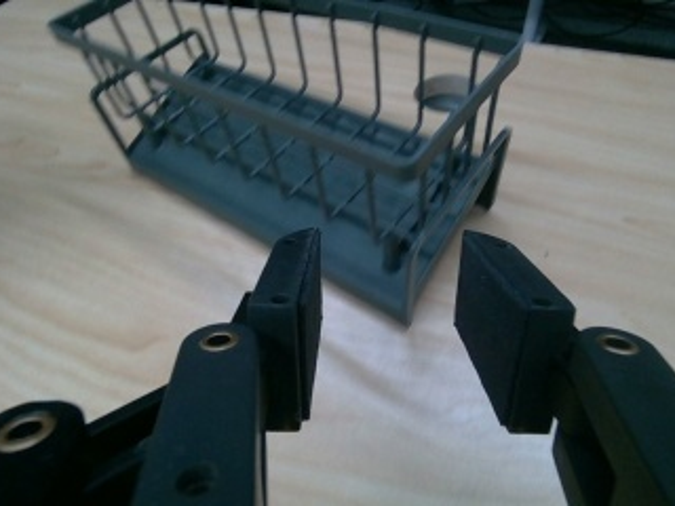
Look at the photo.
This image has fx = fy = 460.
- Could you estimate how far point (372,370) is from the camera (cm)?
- Approx. 21.4 cm.
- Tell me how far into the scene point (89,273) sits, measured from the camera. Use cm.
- Approx. 27.5 cm.
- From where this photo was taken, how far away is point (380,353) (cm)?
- Approx. 21.9 cm.
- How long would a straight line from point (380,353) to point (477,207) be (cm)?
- Approx. 10.8 cm.
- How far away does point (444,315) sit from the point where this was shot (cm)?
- Approx. 22.6 cm.
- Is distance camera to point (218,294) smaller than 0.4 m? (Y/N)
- Y.
